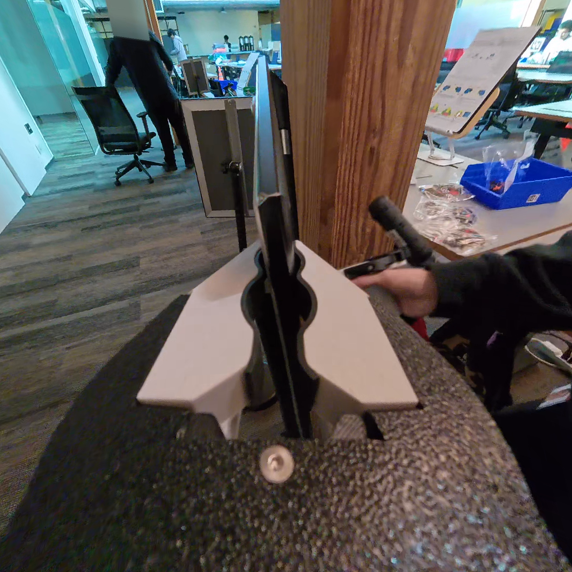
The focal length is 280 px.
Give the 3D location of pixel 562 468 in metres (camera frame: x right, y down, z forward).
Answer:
(0.300, 0.197, 0.323)

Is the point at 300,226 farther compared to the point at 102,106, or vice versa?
the point at 102,106

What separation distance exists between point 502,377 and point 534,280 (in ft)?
2.592

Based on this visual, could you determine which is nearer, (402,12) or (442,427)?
(442,427)

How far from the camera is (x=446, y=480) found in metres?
0.052

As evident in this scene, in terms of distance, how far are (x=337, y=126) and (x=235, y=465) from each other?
0.423m

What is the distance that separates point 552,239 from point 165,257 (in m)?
2.175

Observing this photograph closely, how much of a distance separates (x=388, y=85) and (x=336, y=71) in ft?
0.258

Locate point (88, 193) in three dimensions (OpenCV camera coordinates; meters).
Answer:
(-2.317, -1.091, 3.138)

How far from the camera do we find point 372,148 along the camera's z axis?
419 millimetres

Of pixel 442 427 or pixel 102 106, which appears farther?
pixel 102 106

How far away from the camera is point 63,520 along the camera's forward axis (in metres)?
0.046

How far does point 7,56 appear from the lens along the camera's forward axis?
10.809ft

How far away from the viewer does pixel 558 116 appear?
6.414 ft

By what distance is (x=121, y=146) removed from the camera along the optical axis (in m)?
3.011

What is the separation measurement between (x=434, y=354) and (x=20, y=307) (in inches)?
95.96

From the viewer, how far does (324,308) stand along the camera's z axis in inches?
3.64

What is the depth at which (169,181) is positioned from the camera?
3349 millimetres

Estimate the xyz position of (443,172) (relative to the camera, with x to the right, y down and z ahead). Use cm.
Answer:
(77.1, -56.5, 137.0)

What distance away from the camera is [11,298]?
5.991 ft

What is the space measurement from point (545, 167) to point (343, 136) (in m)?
1.235

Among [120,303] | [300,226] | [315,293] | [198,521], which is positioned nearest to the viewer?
[198,521]

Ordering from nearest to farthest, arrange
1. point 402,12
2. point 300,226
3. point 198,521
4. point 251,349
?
point 198,521 < point 251,349 < point 402,12 < point 300,226
